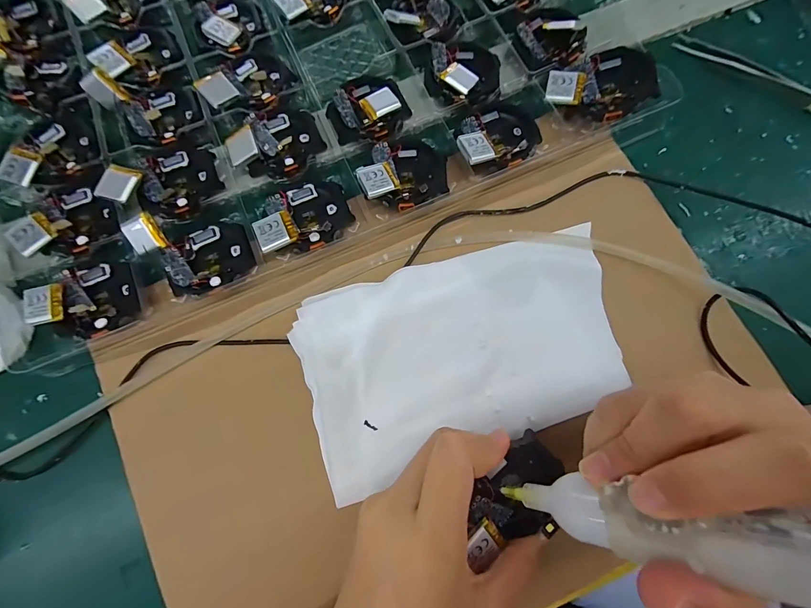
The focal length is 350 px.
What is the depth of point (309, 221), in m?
0.214
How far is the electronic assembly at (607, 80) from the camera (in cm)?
23.6
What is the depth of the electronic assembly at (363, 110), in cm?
24.3
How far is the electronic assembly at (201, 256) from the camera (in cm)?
21.1
